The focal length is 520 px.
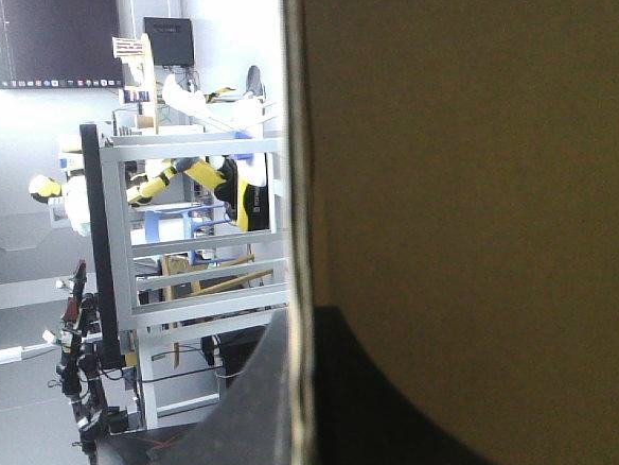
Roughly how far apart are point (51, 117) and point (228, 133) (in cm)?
311.0

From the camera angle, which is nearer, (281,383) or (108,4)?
(281,383)

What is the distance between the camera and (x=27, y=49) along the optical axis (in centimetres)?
454.9

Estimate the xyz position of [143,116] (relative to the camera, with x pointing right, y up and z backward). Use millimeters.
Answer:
(-1106, 776, -3465)

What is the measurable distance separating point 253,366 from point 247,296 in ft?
6.120

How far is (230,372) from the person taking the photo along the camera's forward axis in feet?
7.924

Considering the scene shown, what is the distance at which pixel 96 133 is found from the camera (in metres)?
1.579

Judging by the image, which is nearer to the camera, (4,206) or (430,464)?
(430,464)

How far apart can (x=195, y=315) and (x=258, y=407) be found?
1836mm

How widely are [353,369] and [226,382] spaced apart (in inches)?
98.21

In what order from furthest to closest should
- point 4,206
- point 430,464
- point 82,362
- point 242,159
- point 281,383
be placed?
1. point 4,206
2. point 242,159
3. point 82,362
4. point 281,383
5. point 430,464

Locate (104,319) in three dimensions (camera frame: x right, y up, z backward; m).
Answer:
(-0.638, -0.268, -1.646)

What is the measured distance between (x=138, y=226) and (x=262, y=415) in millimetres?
4519

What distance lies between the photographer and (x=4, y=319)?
4.569m

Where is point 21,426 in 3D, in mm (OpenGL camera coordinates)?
(-1803, -1211, -3350)

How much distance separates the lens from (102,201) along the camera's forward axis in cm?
160.4

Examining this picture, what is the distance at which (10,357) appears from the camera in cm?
246.0

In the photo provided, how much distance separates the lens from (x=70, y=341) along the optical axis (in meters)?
1.624

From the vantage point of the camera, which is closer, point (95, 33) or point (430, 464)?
point (430, 464)

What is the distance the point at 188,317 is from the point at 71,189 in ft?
6.359

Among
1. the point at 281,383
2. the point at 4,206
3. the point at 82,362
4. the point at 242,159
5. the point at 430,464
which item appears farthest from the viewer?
the point at 4,206

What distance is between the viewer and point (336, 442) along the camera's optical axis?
0.231 feet

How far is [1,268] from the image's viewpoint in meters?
4.683
